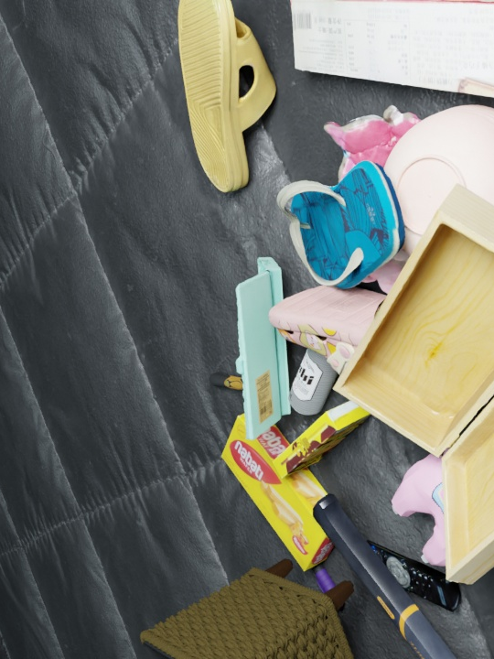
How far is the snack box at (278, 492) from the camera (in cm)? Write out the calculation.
Edges: (235, 420), (330, 554)
Physical size across the line of sight ≈ 21.3 cm
Apparent size = √((330 - 235)² + (554 - 420)²) = 164 px
Focal length ≈ 840 px
Depth = focal length × physical size / apparent size = 840 × 21.3 / 164 = 109.1 cm
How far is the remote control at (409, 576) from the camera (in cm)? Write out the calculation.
Edges: (370, 547), (459, 589)
Physical size across the line of sight ≈ 11.3 cm
Apparent size = √((459 - 370)² + (589 - 547)²) = 98 px
Depth = focal length × physical size / apparent size = 840 × 11.3 / 98 = 96.9 cm
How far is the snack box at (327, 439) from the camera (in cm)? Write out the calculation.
Edges: (278, 474), (357, 404)
Physical size across the line of sight ≈ 12.3 cm
Apparent size = √((357 - 278)² + (474 - 404)²) = 106 px
Depth = focal length × physical size / apparent size = 840 × 12.3 / 106 = 97.5 cm
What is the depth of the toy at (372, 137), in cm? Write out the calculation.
Edges: (336, 144), (420, 119)
Physical size across the line of sight ≈ 8.4 cm
Apparent size = √((420 - 336)² + (144 - 119)²) = 88 px
Depth = focal length × physical size / apparent size = 840 × 8.4 / 88 = 80.2 cm
